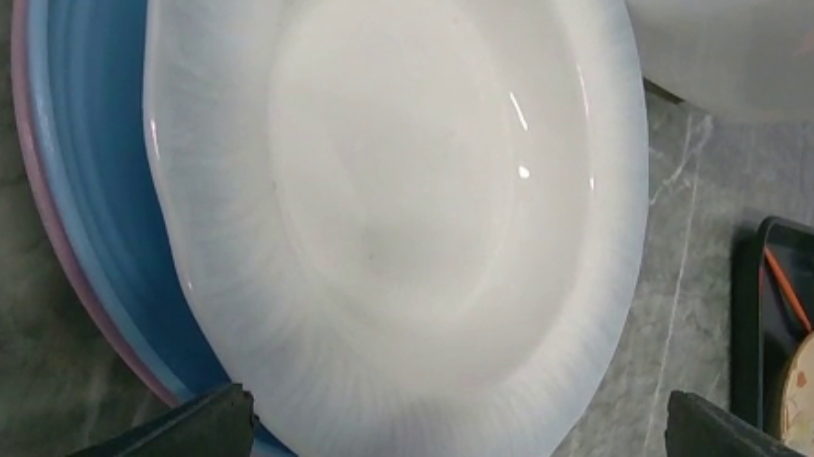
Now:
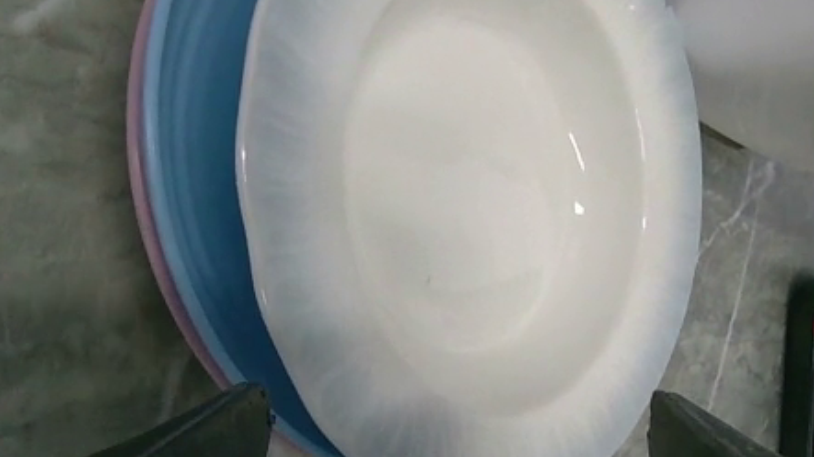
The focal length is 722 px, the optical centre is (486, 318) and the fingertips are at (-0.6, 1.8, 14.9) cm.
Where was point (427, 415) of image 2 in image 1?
[381, 403]
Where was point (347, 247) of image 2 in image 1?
[280, 225]
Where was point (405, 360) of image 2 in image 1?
[352, 345]
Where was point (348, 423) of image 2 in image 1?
[297, 419]
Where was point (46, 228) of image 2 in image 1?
out of view
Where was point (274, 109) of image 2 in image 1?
[186, 72]
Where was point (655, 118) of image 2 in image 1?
[597, 74]
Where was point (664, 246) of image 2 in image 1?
[613, 207]
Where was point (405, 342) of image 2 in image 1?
[351, 324]
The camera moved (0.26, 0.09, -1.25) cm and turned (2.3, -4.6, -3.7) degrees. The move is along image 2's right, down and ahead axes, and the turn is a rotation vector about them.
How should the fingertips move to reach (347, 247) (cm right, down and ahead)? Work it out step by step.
In image 1: (280, 225)
Lens distortion: small
Without the rotation = (280, 225) rotated by (-2.3, 4.6, 3.7) degrees = (347, 245)
Disparity in y = 245 - 247 = -2 px, too small to triangulate
Depth by eye ≈ 18.6 cm
Right of the camera = (x - centre x) · depth / focal length = (347 - 486) · 18.6 / 722 = -3.6 cm
Down from the camera = (y - centre y) · depth / focal length = (247 - 318) · 18.6 / 722 = -1.8 cm
From the fingertips = (right, down, depth) - fingertips = (-3.6, -1.8, 18.6) - (-0.6, 1.8, 14.9) = (-3.0, -3.6, 3.7) cm
If I closed now, would that point be between the fingertips? no
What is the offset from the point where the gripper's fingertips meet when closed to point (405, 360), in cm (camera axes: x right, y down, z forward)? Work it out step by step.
In image 1: (352, 345)
Lens distortion: small
Without the rotation = (352, 345) rotated by (-2.3, 4.6, 3.7) degrees = (409, 367)
Disparity in y = 367 - 360 = 7 px, too small to triangulate
Depth by eye ≈ 20.5 cm
Right of the camera = (x - centre x) · depth / focal length = (405 - 486) · 20.5 / 722 = -2.3 cm
Down from the camera = (y - centre y) · depth / focal length = (360 - 318) · 20.5 / 722 = 1.2 cm
From the fingertips = (right, down, depth) - fingertips = (-2.3, 1.2, 20.5) - (-0.6, 1.8, 14.9) = (-1.7, -0.6, 5.6) cm
If I closed now, would that point be between the fingertips? no
